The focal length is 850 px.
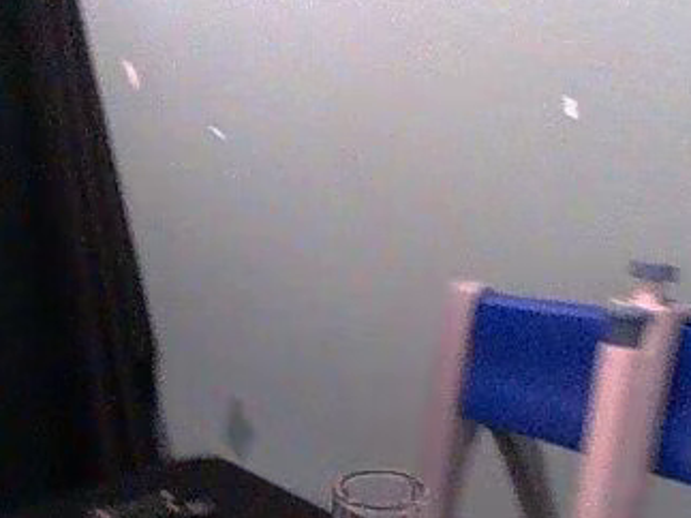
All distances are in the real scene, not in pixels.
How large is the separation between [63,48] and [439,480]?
796mm

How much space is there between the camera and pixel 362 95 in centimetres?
67.4

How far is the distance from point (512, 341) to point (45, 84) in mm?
786

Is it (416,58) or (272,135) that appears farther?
(272,135)

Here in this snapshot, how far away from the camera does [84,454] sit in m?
1.093

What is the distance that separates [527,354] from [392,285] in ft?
0.886

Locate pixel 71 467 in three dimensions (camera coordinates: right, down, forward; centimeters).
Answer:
(-36.2, 27.5, 108.4)

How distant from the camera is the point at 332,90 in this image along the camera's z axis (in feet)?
2.307

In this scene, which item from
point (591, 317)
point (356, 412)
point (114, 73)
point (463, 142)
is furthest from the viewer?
point (114, 73)

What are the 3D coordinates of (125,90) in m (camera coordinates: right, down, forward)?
(-0.259, -0.195, 1.010)

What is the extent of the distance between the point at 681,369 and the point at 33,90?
890 mm

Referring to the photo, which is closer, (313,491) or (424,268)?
(424,268)

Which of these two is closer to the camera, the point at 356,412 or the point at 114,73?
the point at 356,412

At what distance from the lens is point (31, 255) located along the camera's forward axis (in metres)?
1.040

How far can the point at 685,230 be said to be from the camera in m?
0.469

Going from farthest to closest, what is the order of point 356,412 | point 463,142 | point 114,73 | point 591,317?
point 114,73 → point 356,412 → point 463,142 → point 591,317

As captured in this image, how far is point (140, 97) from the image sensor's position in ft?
3.229

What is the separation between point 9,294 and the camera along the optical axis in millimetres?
1026

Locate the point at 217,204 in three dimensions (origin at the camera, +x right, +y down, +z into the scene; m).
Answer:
(-0.134, -0.055, 0.888)

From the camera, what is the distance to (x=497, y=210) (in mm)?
580

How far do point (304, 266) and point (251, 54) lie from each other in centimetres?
19.8

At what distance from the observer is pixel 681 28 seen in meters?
0.454

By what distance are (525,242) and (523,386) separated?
16.4cm
